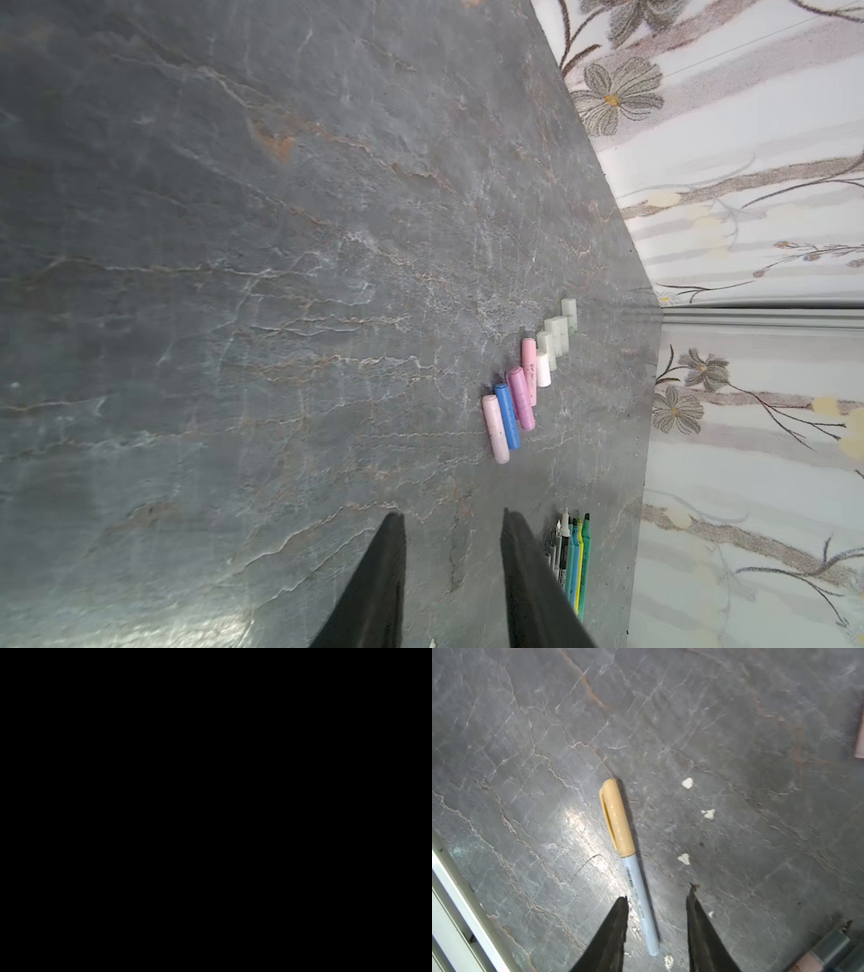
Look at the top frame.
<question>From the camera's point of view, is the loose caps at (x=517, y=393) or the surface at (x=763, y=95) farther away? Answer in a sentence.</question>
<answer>Of the surface at (x=763, y=95) and the loose caps at (x=517, y=393), the one with the larger depth is the surface at (x=763, y=95).</answer>
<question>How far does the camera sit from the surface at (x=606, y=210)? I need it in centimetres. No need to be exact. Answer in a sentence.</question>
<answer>The estimated depth of the surface at (x=606, y=210) from the camera is 49 centimetres.</answer>
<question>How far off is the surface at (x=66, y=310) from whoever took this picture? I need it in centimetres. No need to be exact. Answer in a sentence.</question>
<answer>The camera is separated from the surface at (x=66, y=310) by 12 centimetres.</answer>
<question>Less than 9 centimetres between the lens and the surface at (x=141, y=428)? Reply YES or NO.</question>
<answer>NO</answer>
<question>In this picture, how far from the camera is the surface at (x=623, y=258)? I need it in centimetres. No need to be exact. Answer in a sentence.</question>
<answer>From the viewpoint of this photo, the surface at (x=623, y=258) is 56 centimetres away.</answer>
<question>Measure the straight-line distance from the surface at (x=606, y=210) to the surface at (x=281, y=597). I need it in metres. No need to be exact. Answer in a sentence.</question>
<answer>Between the surface at (x=606, y=210) and the surface at (x=281, y=597), the distance is 0.52 metres.</answer>
